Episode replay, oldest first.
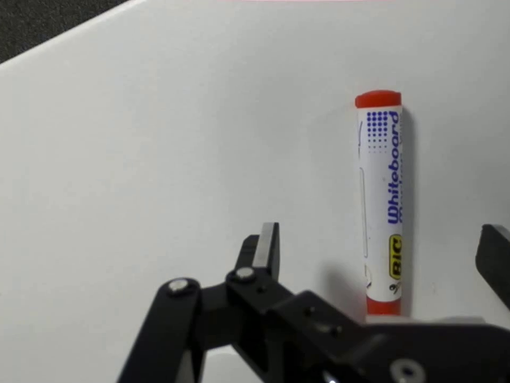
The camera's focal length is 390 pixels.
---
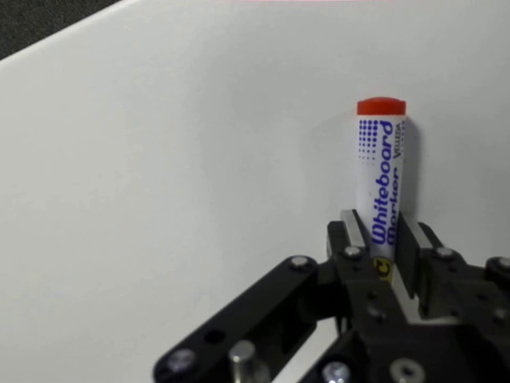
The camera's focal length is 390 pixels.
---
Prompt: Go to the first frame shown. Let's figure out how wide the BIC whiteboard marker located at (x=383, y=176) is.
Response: about 1.8 cm

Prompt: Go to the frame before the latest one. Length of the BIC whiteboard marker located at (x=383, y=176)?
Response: about 10.9 cm

